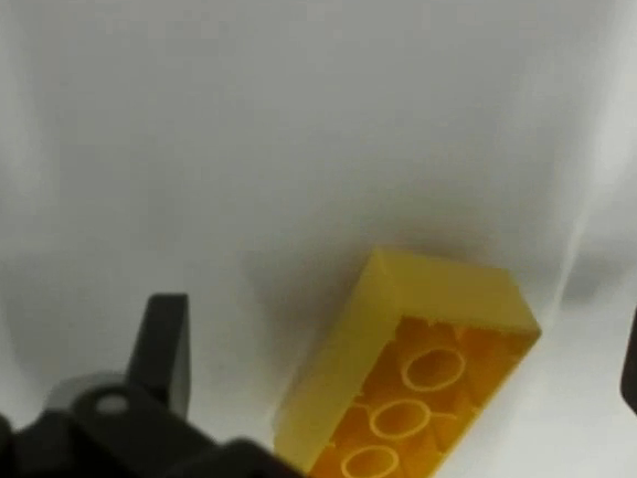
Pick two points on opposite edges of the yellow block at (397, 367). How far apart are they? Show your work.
Actual size ≈ 3.7 cm
Endpoints: (333, 323), (475, 421)
Apparent size = √((475 - 333)² + (421 - 323)²) = 173 px
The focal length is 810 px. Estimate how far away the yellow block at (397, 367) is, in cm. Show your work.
Depth = focal length × actual size / apparent size = 810 × 3.7 / 173 = 17.3 cm
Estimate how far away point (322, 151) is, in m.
0.15
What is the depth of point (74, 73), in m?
0.13
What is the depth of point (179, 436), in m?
0.11
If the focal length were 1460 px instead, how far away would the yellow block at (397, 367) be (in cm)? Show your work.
Depth = focal length × actual size / apparent size = 1460 × 3.7 / 173 = 31.2 cm
